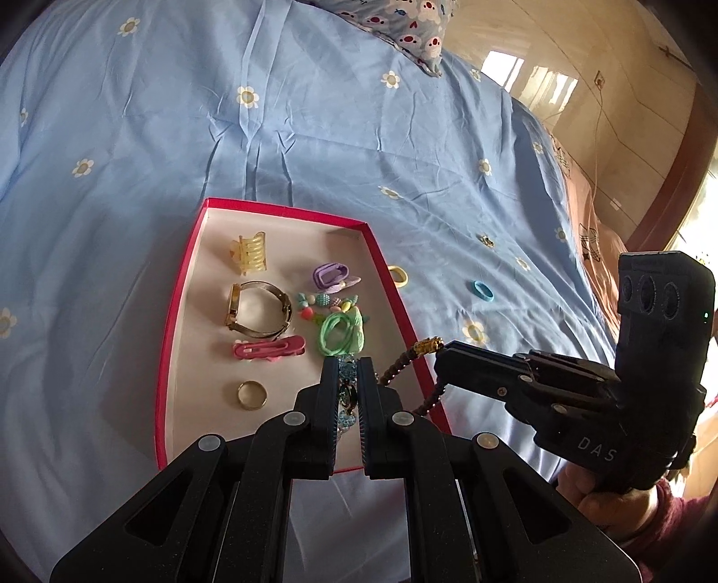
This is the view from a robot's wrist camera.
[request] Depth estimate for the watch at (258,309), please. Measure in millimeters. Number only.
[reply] 243
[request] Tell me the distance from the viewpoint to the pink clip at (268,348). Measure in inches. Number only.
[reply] 8.4
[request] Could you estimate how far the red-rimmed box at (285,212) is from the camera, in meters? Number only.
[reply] 0.325
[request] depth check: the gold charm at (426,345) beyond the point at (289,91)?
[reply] No.
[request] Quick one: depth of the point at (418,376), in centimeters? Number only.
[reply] 23.8
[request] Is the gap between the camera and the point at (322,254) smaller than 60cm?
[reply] Yes.
